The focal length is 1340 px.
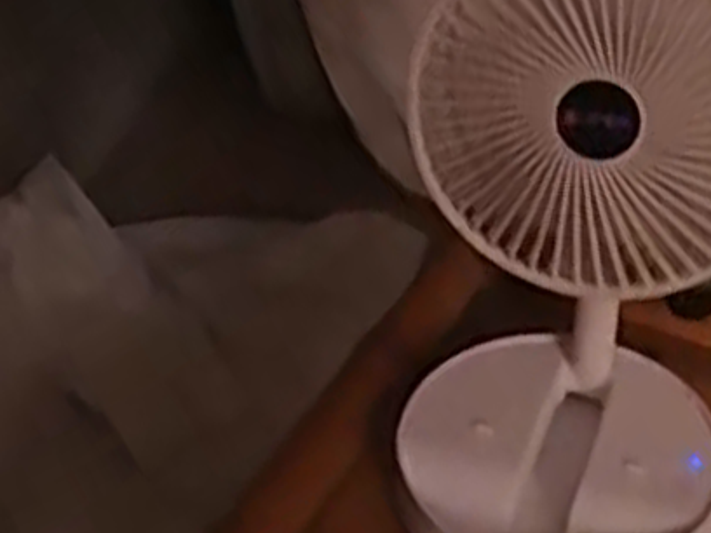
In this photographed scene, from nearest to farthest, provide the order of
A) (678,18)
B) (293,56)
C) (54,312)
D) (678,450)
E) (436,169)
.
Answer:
(678,18), (436,169), (678,450), (54,312), (293,56)

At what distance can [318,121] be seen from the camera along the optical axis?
1.324 meters

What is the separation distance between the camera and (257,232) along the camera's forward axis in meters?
1.221

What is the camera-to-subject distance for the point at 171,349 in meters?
1.144

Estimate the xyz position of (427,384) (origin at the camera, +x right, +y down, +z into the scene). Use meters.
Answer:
(0.038, 0.061, 0.699)

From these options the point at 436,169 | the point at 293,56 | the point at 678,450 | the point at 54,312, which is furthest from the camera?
the point at 293,56

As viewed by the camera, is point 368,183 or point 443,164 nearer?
point 443,164

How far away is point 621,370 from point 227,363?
533 millimetres

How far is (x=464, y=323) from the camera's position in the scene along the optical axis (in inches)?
29.58

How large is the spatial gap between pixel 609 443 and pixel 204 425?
554 mm

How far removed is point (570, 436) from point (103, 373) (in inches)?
19.38

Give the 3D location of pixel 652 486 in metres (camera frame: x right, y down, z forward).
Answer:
(0.145, 0.108, 0.651)

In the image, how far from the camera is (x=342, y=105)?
4.129 ft

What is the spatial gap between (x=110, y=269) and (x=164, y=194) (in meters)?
0.306

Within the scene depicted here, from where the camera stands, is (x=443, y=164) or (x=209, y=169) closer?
(x=443, y=164)

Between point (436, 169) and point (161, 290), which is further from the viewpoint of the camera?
point (161, 290)

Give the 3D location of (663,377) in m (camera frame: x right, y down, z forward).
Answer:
(0.160, 0.058, 0.692)

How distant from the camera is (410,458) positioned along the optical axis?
0.662 meters

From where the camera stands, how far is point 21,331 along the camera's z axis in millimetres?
1066

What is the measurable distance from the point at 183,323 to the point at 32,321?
138mm

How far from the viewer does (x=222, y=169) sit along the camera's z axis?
140.7cm

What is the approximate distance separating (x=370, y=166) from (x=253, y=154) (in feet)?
0.484

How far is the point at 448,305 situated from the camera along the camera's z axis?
30.57 inches
